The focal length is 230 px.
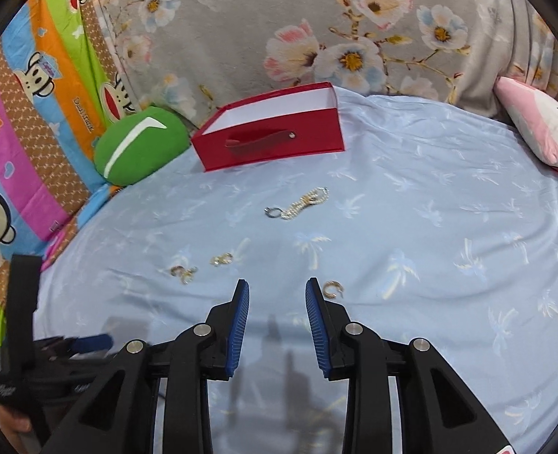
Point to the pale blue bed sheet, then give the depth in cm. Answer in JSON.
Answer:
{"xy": [441, 241], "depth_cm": 20.1}

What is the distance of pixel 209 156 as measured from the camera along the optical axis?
0.484 m

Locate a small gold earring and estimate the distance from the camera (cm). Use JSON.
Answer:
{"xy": [221, 259], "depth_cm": 26.5}

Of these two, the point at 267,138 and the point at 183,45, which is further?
the point at 183,45

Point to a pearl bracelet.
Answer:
(305, 203)

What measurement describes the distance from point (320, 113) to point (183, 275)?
352mm

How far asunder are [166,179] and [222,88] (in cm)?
35.5

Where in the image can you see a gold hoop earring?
[333,289]

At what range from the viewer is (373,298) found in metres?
0.179

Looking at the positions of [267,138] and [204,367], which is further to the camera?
[267,138]

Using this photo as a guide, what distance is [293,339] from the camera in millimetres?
169

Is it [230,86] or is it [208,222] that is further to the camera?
[230,86]

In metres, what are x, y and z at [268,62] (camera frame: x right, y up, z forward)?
(-0.029, 0.492, 0.553)

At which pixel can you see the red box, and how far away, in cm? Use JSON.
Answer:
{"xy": [272, 138], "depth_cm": 42.2}

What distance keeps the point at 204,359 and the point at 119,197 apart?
2.310ft

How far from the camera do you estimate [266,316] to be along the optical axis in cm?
19.2

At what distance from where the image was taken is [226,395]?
0.139m

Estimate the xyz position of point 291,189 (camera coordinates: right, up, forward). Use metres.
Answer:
(0.019, 0.058, 0.350)

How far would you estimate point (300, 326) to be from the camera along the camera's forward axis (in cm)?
17.6

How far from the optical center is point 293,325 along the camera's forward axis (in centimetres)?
17.8

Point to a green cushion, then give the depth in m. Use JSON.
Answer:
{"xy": [140, 145], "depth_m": 0.620}

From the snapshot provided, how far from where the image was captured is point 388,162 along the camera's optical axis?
1.141ft

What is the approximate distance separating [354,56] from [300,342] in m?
0.689
